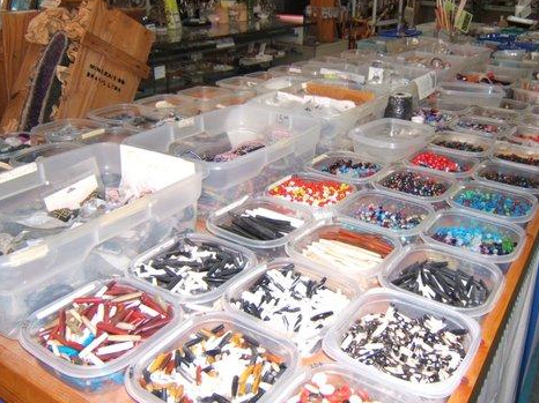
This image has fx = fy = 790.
Operator: What does the small plastic tray at [87, 372] measure lengthwise? [metres] No need to be exact.
Robot: 0.2
Operator: Can you tell how far the white label at [72, 194] is from the camera? [metres] No need to be exact.
Robot: 1.2
Operator: The plastic storage bin at [234, 135] and the small plastic tray at [87, 372]: which of them is farther from the lens?
Robot: plastic storage bin
